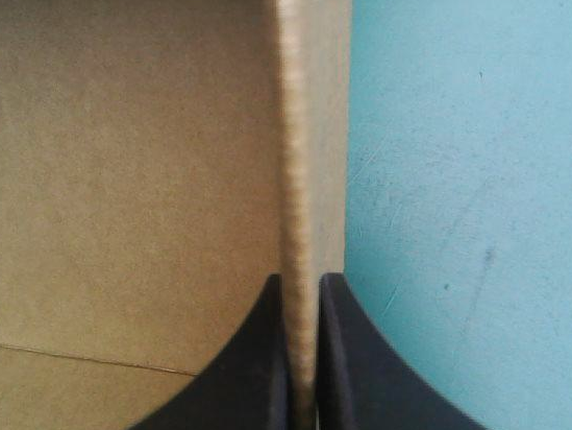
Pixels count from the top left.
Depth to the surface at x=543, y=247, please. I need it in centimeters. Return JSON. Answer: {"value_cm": 36.3}
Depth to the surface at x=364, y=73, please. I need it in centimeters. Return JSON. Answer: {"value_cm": 42.6}
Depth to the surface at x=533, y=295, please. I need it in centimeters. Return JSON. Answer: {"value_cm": 35.8}
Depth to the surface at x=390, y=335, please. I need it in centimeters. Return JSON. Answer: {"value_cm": 37.5}
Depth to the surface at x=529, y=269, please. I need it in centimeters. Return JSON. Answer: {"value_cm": 36.2}
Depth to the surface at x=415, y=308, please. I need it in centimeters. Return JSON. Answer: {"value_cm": 37.5}
